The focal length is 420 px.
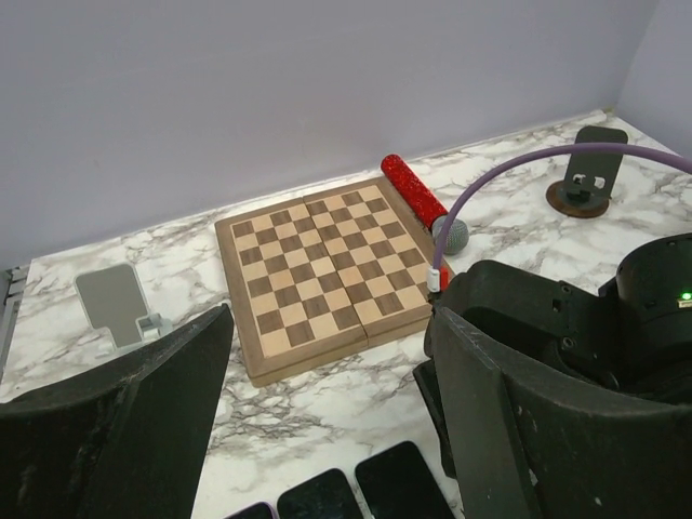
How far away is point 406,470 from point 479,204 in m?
0.437

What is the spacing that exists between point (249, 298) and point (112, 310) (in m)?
0.157

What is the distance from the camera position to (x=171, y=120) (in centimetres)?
60.5

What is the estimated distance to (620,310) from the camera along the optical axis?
0.227 metres

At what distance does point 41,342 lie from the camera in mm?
554

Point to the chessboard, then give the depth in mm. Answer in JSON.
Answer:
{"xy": [319, 271], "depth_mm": 576}

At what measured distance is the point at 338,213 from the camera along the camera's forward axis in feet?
2.151

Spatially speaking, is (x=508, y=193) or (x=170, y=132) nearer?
(x=170, y=132)

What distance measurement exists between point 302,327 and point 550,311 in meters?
0.338

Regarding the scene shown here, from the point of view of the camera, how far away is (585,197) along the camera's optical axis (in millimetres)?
660

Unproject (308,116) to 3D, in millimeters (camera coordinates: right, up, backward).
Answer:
(-64, 236, -672)

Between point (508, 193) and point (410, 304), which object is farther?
point (508, 193)

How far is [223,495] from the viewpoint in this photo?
41.6 cm

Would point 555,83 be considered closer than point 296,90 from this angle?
No

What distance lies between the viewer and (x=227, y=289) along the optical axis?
59.8 cm

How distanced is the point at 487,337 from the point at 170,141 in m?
0.628

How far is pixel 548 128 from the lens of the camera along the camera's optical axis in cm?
83.5

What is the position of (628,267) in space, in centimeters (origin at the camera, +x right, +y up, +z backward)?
(15.0, -0.2, -22.5)
